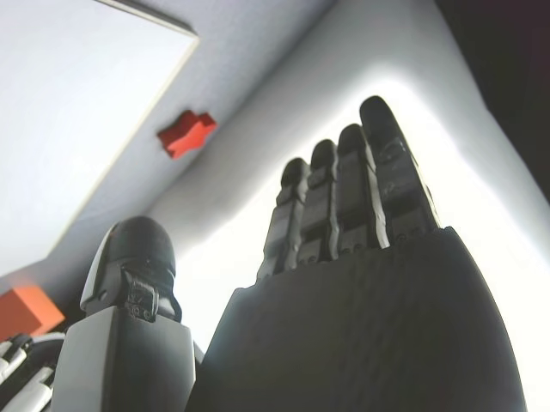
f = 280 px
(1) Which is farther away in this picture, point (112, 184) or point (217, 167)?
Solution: point (217, 167)
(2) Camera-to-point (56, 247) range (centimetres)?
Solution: 32.3
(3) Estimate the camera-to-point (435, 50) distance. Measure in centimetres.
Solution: 29.5
